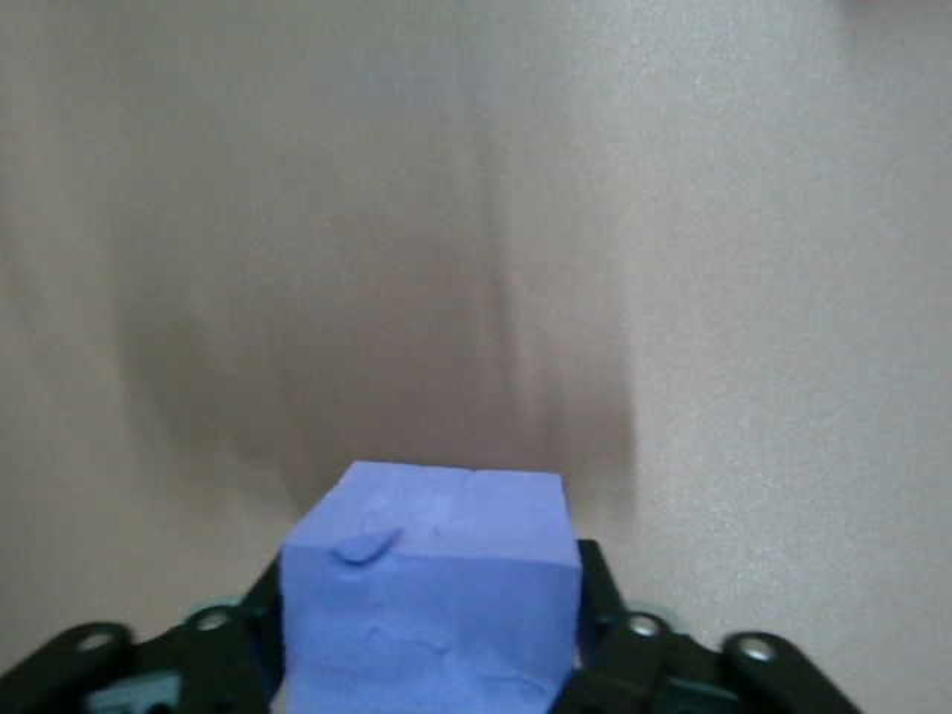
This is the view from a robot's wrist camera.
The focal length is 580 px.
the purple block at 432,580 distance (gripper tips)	6 cm
